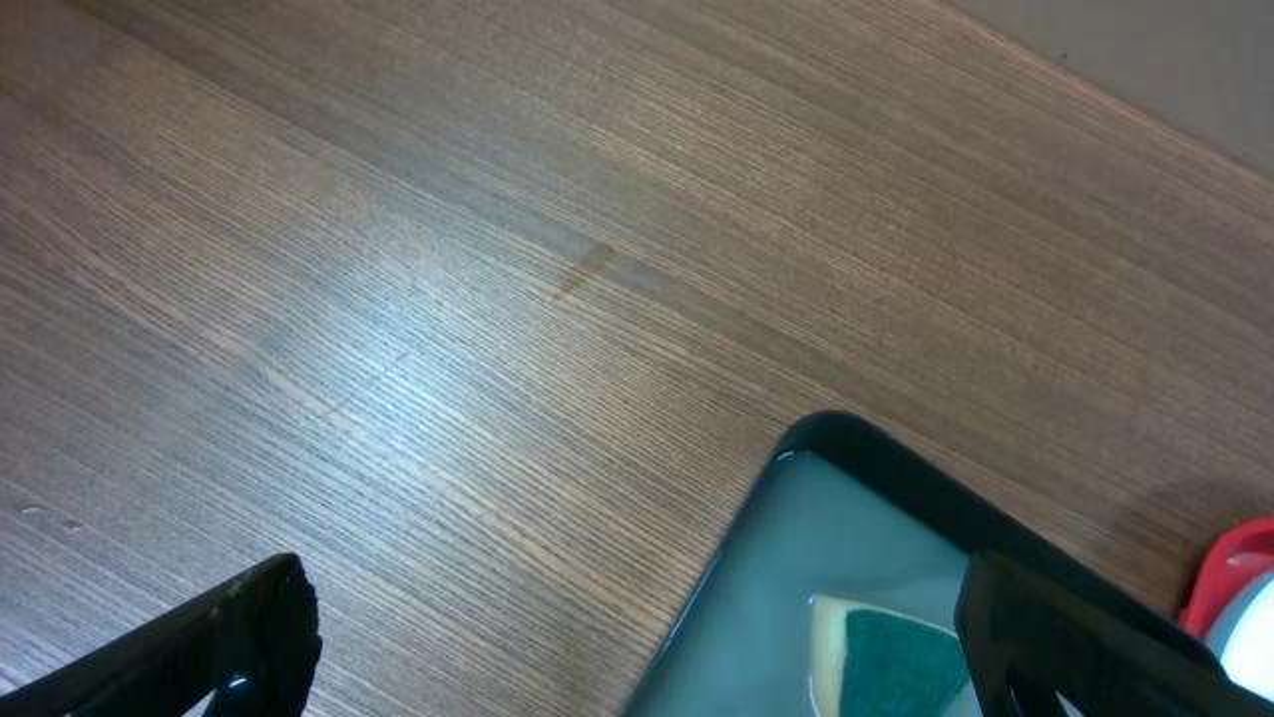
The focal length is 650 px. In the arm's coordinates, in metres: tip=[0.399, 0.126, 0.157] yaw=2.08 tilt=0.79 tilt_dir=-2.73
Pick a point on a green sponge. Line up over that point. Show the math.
Green sponge: at (886, 666)
Going straight down, the gripper lands at: (593, 583)
Offset right in the picture: about 0.103 m
Offset up in the picture: about -0.027 m
Picture right, in the arm's axes = (cos(yaw), sin(yaw)) = (cos(2.08), sin(2.08)) = (-0.487, 0.873)
Picture up, in the arm's axes = (-sin(yaw), cos(yaw)) = (-0.873, -0.487)
Move = offset right * picture right + offset up * picture up = 0.103 * (-0.487, 0.873) + (-0.027) * (-0.873, -0.487) = (-0.027, 0.103) m
Target = tip + move = (0.399, 0.126) + (-0.027, 0.103) = (0.372, 0.229) m
Length of the move = sqrt((-0.027)^2 + 0.103^2) = 0.106 m
Lined up before moving (within 0.02 m)? 0.106 >= 0.02, so no
